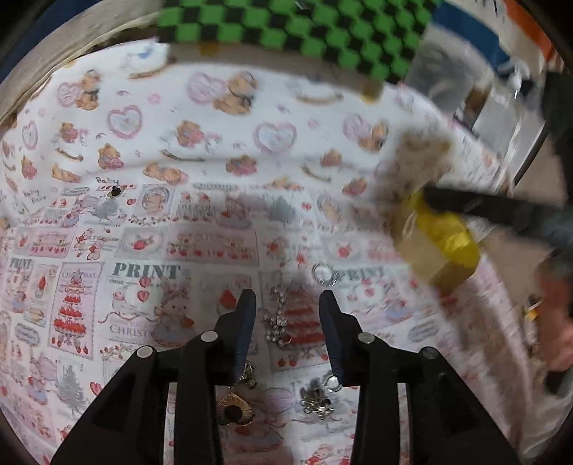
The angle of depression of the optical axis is 47°.
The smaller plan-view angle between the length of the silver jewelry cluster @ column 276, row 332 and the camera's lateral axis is 83°.
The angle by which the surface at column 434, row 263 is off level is 89°.
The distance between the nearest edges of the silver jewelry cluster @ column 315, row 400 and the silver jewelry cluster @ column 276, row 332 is 34 millimetres.
